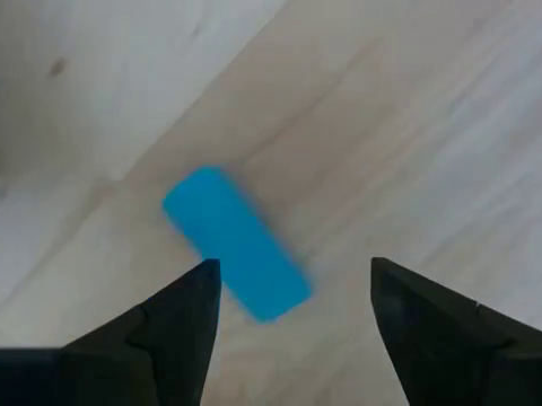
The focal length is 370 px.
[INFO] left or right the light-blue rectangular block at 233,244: Left.
